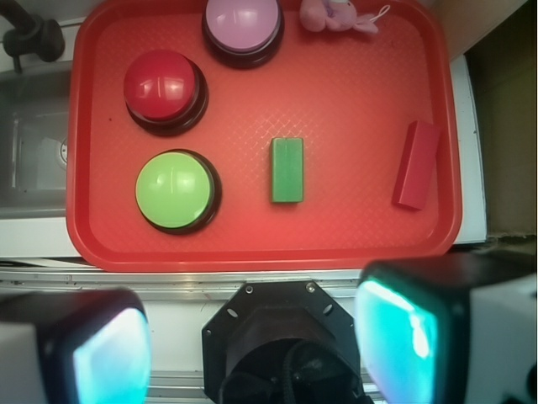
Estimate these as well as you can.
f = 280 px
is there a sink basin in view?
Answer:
Yes, part of a grey sink basin is visible at the left edge.
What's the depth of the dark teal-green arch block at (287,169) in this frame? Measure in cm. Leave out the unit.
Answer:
26.0
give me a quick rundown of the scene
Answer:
A tray sits on a surface beside a sink, holding some round push buttons, a couple of rectangular blocks and a small pink toy. The gripper's two fingers come in from the bottom of the frame, with a black mount between them.
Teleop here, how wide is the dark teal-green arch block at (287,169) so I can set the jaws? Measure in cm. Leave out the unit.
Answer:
3.0
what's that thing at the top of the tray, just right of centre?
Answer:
It's a small pink plush-looking toy with a loop of string.
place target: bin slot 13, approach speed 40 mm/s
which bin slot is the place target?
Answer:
The place target is bin slot 13.
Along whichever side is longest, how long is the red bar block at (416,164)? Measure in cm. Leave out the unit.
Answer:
9.2
